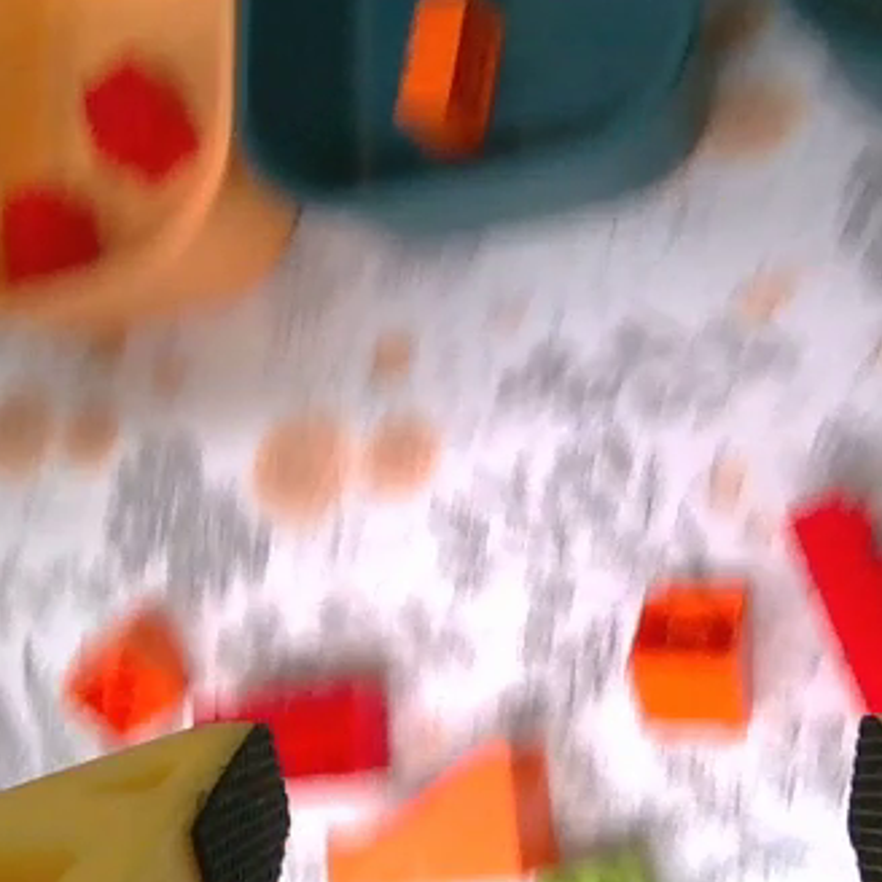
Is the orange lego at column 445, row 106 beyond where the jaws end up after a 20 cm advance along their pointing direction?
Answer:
Yes
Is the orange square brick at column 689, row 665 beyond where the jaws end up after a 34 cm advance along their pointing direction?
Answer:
No
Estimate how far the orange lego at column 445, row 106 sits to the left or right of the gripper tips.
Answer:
Left: 3.8 cm
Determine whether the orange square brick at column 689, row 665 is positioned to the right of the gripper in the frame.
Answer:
Yes
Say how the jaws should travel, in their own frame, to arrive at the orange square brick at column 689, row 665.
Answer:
Right: 3.8 cm, then down: 13.0 cm, then forward: 16.3 cm
